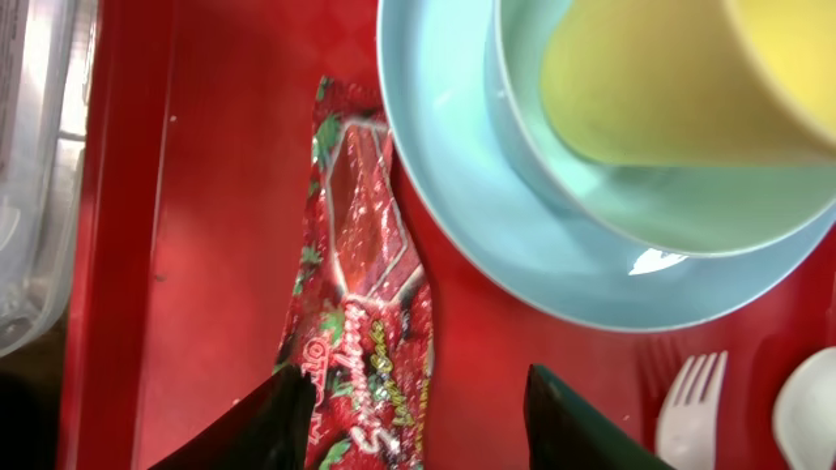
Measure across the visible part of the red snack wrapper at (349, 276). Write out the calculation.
Actual size ≈ 4.4 cm
Opposite edges: (300, 271), (426, 284)
Size in pixels = √((426 - 300)² + (284 - 271)²) = 127 px
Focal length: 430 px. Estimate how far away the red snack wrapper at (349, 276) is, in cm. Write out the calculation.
Depth = focal length · actual size / size in pixels = 430 · 4.4 / 127 = 14.9 cm
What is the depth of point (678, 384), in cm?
16.6
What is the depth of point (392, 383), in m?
0.149
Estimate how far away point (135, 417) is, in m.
0.138
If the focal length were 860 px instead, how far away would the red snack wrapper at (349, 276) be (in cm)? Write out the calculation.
Depth = focal length · actual size / size in pixels = 860 · 4.4 / 127 = 29.8 cm
